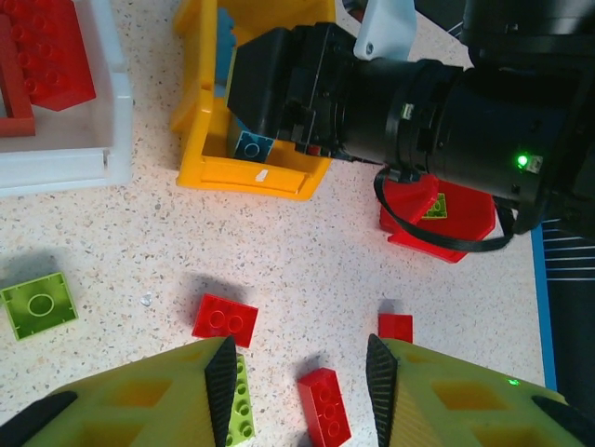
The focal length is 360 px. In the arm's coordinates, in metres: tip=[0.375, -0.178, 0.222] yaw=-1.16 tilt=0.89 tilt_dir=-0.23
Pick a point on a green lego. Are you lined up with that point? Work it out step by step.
Green lego: at (40, 304)
Going straight down, the gripper lands at: (129, 316)
Gap right in the image: about -0.055 m
Gap up in the image: about 0.009 m
Image right, in the arm's axes = (cos(yaw), sin(yaw)) = (cos(-1.16), sin(-1.16)) = (0.399, -0.917)
Image up, in the arm's axes = (-sin(yaw), cos(yaw)) = (0.917, 0.399)
Move = gap right * image right + gap up * image up = -0.055 * (0.399, -0.917) + 0.009 * (0.917, 0.399) = (-0.014, 0.054) m
Target = tip + move = (0.375, -0.178) + (-0.014, 0.054) = (0.361, -0.124) m
Length of the move = sqrt((-0.014)^2 + 0.054^2) = 0.056 m
Lined up (within 0.02 m)? 0.056 >= 0.02, so no
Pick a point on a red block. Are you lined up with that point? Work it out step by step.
Red block: at (319, 390)
Going straight down, the gripper lands at: (129, 316)
Gap right in the image: about 0.159 m
Gap up in the image: about -0.066 m
Image right, in the arm's axes = (cos(yaw), sin(yaw)) = (cos(-1.16), sin(-1.16)) = (0.399, -0.917)
Image up, in the arm's axes = (-sin(yaw), cos(yaw)) = (0.917, 0.399)
Move = gap right * image right + gap up * image up = 0.159 * (0.399, -0.917) + (-0.066) * (0.917, 0.399) = (0.003, -0.172) m
Target = tip + move = (0.375, -0.178) + (0.003, -0.172) = (0.378, -0.350) m
Length of the move = sqrt(0.003^2 + (-0.172)^2) = 0.172 m
Lined up (within 0.02 m)? 0.172 >= 0.02, so no
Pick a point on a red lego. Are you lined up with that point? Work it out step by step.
Red lego: at (46, 32)
Going straight down, the gripper lands at: (129, 316)
Gap right in the image: about -0.071 m
Gap up in the image: about 0.167 m
Image right, in the arm's axes = (cos(yaw), sin(yaw)) = (cos(-1.16), sin(-1.16)) = (0.399, -0.917)
Image up, in the arm's axes = (-sin(yaw), cos(yaw)) = (0.917, 0.399)
Move = gap right * image right + gap up * image up = -0.071 * (0.399, -0.917) + 0.167 * (0.917, 0.399) = (0.125, 0.132) m
Target = tip + move = (0.375, -0.178) + (0.125, 0.132) = (0.500, -0.046) m
Length of the move = sqrt(0.125^2 + 0.132^2) = 0.182 m
Lined up (within 0.02 m)? 0.182 >= 0.02, so no
